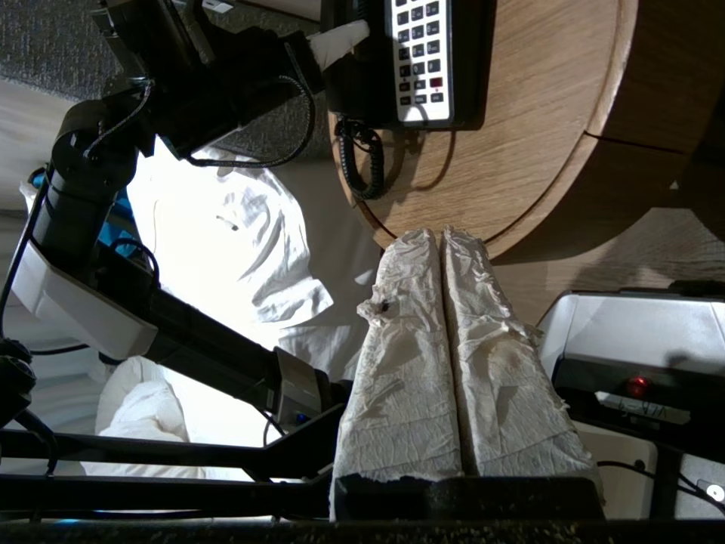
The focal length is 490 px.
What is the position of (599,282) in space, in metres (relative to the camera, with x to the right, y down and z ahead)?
(0.488, 0.023, 0.971)

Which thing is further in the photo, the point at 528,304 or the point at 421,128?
the point at 528,304

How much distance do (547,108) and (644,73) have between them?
6.9 cm

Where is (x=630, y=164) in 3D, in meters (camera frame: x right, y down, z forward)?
(0.210, -0.084, 0.367)

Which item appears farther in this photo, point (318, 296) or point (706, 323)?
point (318, 296)

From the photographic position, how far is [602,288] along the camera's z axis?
966 millimetres

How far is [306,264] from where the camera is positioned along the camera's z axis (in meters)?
0.903

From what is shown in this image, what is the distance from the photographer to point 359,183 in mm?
577

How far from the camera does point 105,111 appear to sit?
40.6 centimetres

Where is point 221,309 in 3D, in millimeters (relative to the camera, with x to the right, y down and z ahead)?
(-267, 72, 940)

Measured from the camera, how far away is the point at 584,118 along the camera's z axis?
1.114ft

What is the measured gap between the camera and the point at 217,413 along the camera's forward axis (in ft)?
3.865

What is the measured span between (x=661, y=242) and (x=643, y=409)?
1.118 ft

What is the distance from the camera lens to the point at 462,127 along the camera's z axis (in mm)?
433

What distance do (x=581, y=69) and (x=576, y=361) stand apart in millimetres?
520

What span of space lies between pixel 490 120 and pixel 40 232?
399 millimetres

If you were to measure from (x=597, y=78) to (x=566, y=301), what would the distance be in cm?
46.9

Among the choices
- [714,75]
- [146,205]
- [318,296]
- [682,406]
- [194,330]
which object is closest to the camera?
[714,75]

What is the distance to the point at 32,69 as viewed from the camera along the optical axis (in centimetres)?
69.0

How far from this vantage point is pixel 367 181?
1.866 feet

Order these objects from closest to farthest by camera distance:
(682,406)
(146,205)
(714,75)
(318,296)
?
1. (714,75)
2. (682,406)
3. (318,296)
4. (146,205)

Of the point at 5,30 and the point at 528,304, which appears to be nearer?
the point at 5,30

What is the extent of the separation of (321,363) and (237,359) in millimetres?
413
